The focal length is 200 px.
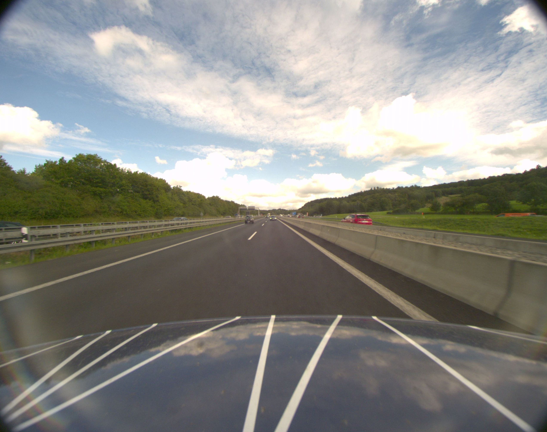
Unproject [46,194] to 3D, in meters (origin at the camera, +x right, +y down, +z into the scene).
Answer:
(-33.79, -3.24, 29.24)

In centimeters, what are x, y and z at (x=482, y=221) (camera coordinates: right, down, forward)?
(2473, 70, 2331)

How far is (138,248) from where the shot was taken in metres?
11.1

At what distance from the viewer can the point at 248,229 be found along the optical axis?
77.8ft

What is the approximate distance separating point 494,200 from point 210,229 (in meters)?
98.6

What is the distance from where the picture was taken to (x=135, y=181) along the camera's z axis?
162 ft

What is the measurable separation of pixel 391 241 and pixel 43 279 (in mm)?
10959

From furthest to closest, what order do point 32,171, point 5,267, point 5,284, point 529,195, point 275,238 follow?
point 529,195, point 32,171, point 275,238, point 5,267, point 5,284

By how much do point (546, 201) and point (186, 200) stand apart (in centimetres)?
12057

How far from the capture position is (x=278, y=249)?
372 inches

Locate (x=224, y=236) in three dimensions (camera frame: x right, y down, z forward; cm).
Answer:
(-397, 170, 1582)

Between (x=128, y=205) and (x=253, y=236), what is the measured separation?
4243 cm

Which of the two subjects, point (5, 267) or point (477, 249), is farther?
point (5, 267)

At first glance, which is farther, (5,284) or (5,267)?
(5,267)

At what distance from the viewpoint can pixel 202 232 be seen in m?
20.5

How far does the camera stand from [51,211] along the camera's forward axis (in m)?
28.8

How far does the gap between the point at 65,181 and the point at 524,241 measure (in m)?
59.8

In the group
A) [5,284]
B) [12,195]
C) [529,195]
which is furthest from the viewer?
[529,195]

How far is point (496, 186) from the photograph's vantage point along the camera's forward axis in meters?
71.9

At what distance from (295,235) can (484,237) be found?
14.0 m

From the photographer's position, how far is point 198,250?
9.77 m

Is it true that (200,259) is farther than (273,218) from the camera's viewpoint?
No

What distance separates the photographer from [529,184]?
66.6 metres
